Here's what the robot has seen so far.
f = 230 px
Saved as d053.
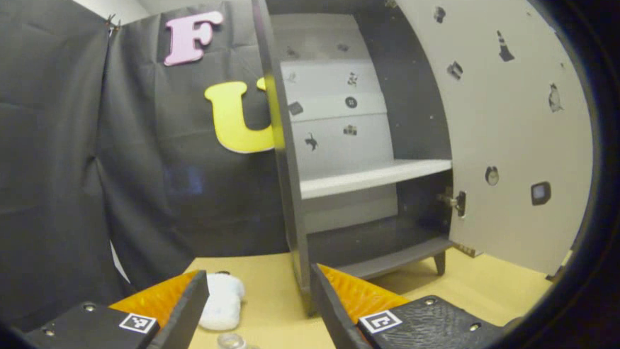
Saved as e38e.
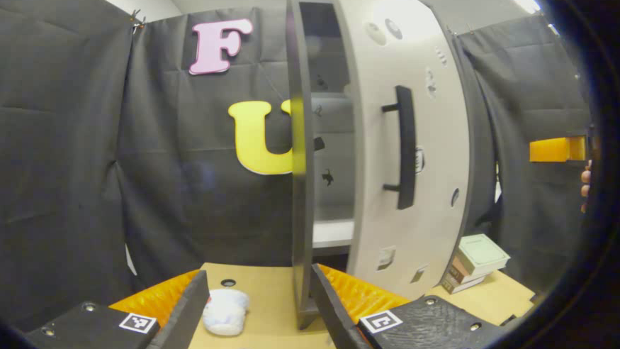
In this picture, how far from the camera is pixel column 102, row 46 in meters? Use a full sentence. Measured from the camera, pixel column 102, row 46 is 0.539 m away.
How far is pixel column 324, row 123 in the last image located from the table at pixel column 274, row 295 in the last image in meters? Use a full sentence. The direct distance between pixel column 324, row 123 in the last image and the table at pixel column 274, row 295 in the last image works out to 0.684 m.
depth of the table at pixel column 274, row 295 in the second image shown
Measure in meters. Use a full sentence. The depth at the table at pixel column 274, row 295 in the second image shown is 0.696 m.
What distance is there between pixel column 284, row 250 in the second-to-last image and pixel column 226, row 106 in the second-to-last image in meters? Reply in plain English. Straight-line distance, pixel column 284, row 250 in the second-to-last image to pixel column 226, row 106 in the second-to-last image: 0.681 m.
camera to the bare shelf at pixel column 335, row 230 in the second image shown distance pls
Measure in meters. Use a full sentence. The image puts the bare shelf at pixel column 335, row 230 in the second image shown at a depth of 0.501 m.
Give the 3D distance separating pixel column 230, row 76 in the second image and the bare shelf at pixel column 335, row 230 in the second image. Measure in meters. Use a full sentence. The straight-line distance between pixel column 230, row 76 in the second image and the bare shelf at pixel column 335, row 230 in the second image is 0.798 m.
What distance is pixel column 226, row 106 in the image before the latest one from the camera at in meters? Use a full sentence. The image puts pixel column 226, row 106 in the image before the latest one at a depth of 0.784 m.
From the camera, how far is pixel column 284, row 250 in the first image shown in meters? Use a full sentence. The depth of pixel column 284, row 250 in the first image shown is 0.862 m.
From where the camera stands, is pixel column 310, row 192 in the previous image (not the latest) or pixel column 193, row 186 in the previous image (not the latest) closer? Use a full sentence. Pixel column 310, row 192 in the previous image (not the latest) and pixel column 193, row 186 in the previous image (not the latest) differ in depth, and the closer of them is pixel column 310, row 192 in the previous image (not the latest).
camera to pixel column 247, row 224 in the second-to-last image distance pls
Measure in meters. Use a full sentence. Pixel column 247, row 224 in the second-to-last image appears at a camera distance of 0.821 m.
